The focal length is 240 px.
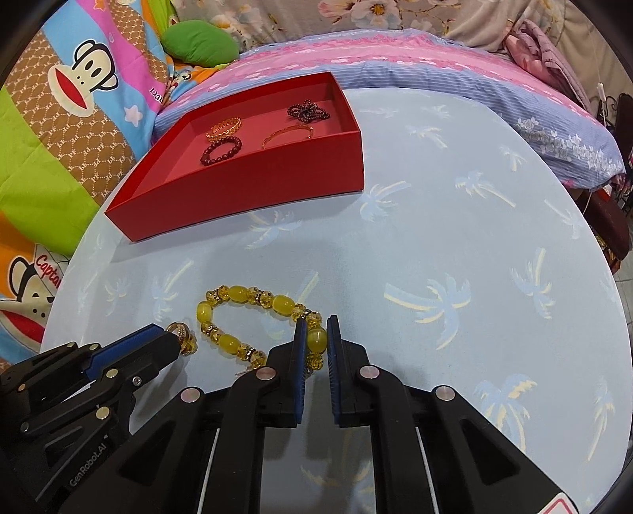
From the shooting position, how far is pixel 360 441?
0.303ft

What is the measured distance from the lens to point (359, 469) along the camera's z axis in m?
0.084

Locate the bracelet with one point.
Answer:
(253,316)

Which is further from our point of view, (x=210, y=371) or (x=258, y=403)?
(x=210, y=371)

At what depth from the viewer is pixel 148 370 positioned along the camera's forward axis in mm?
90

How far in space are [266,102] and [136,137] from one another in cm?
32.3

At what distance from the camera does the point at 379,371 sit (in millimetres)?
78

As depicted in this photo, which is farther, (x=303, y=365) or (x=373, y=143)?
(x=373, y=143)

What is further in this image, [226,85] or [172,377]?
[226,85]

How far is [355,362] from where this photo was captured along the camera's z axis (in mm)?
87

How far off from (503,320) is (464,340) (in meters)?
0.029

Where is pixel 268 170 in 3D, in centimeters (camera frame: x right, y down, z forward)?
(-3.4, -6.5, 15.6)

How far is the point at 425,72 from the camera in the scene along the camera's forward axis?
1.001ft

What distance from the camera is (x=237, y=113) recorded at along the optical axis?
314 mm

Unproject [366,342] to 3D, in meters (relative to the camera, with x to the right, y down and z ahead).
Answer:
(0.025, 0.039, 0.119)

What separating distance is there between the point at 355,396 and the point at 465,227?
0.134 meters

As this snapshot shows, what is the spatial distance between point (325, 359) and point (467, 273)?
96mm

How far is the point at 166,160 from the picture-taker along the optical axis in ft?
0.862
